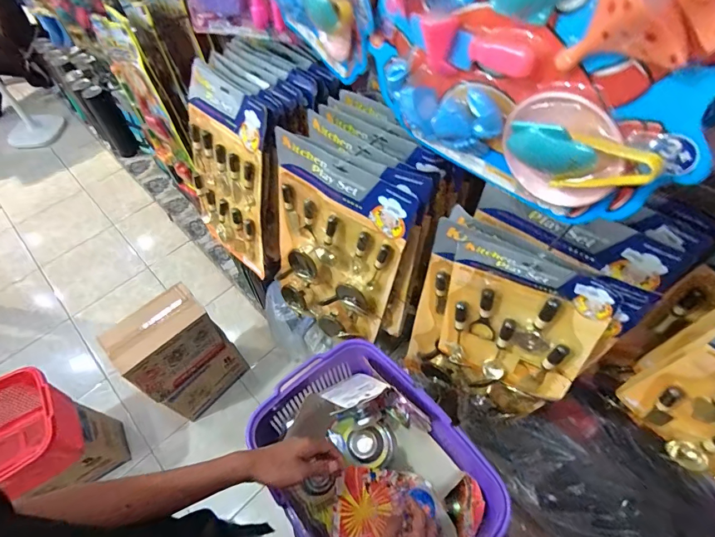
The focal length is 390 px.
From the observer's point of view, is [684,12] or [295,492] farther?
[295,492]

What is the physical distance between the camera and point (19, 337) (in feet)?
6.233

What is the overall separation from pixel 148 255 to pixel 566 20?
7.560ft

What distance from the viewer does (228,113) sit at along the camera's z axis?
32.36 inches

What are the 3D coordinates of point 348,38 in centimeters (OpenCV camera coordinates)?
(-1.0, -23.3, 39.4)

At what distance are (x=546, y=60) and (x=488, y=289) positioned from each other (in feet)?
1.202

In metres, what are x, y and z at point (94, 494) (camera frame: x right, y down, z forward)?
(-0.296, 0.254, 0.437)

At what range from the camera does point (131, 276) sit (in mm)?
2079

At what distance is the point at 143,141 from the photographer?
240.9 centimetres

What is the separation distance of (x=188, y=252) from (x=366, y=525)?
1.757m

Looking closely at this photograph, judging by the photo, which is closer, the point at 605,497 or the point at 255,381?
the point at 605,497

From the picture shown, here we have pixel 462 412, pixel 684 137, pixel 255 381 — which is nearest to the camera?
pixel 684 137

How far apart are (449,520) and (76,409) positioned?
1.290m

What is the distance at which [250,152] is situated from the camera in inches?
31.19

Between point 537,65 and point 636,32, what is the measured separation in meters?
0.066

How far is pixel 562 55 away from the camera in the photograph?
252 millimetres

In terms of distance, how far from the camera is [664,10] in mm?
191

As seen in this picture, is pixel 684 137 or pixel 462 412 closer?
pixel 684 137

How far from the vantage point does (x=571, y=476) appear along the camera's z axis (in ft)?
3.005

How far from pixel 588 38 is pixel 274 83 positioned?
2.303 feet

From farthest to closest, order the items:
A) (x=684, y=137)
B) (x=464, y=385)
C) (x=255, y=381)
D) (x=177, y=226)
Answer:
(x=177, y=226), (x=255, y=381), (x=464, y=385), (x=684, y=137)

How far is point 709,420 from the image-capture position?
1.682ft

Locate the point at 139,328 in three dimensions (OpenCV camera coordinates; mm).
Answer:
(-661, 181, 1178)
